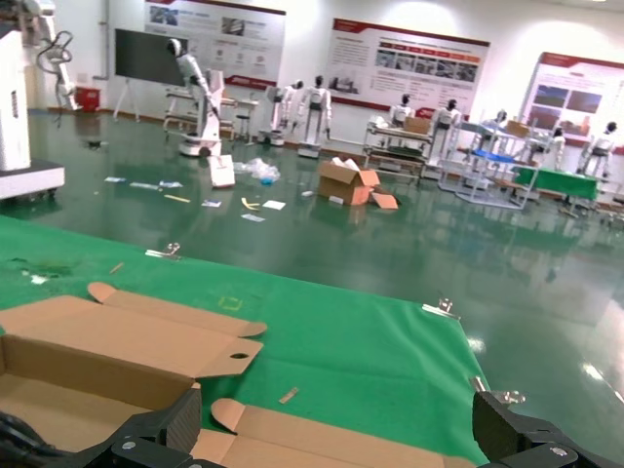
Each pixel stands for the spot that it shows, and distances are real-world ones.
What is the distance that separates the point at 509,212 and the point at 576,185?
0.889 m

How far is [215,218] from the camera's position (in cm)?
336.4

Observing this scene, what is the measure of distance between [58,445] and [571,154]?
7.372 m

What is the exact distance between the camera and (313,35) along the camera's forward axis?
6675mm

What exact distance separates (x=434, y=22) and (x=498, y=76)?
1.359 metres

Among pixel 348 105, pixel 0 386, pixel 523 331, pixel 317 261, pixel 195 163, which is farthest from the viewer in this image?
pixel 348 105

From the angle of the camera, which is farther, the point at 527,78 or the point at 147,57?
the point at 147,57

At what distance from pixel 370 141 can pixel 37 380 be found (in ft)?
23.278

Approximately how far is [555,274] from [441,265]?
1147 mm

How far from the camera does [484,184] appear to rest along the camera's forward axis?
6.166 m

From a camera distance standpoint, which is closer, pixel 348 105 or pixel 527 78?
pixel 527 78

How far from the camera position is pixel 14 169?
2572mm

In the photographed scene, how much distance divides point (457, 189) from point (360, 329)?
591.8 centimetres

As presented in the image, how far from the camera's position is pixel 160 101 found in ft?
22.817

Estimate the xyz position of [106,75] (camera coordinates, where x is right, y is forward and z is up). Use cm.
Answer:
(-369.4, 673.8, 287.1)

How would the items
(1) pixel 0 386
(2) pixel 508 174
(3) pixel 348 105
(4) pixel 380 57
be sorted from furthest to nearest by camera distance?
1. (3) pixel 348 105
2. (4) pixel 380 57
3. (2) pixel 508 174
4. (1) pixel 0 386

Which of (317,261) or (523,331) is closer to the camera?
(523,331)

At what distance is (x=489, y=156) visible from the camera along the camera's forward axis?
5.643 m

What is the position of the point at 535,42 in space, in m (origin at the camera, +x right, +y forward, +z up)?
(3.452, 5.882, 3.026)

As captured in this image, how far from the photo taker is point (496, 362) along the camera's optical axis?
6.907ft

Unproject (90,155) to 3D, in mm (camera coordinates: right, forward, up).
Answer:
(-2720, 4602, 986)

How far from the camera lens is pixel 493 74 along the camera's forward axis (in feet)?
20.100

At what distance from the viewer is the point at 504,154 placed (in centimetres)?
556.6
